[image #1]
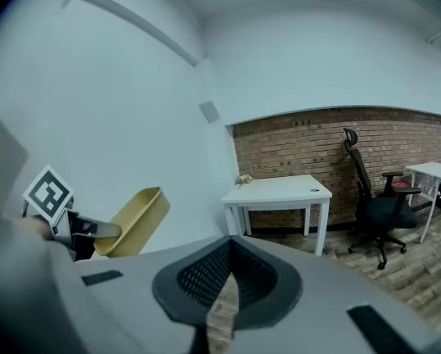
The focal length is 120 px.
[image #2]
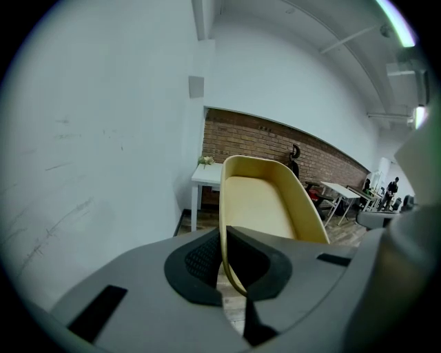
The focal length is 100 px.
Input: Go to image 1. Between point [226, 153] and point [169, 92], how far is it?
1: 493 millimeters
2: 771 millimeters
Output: 2: 771 millimeters
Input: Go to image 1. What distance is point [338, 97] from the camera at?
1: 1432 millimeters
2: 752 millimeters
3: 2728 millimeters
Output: 2: 752 millimeters
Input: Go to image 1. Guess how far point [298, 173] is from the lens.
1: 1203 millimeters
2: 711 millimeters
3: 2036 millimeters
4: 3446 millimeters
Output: 1: 1203 millimeters
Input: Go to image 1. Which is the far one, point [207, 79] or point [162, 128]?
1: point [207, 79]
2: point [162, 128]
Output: 1: point [207, 79]
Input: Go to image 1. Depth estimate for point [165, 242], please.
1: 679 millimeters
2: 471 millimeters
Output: 1: 679 millimeters
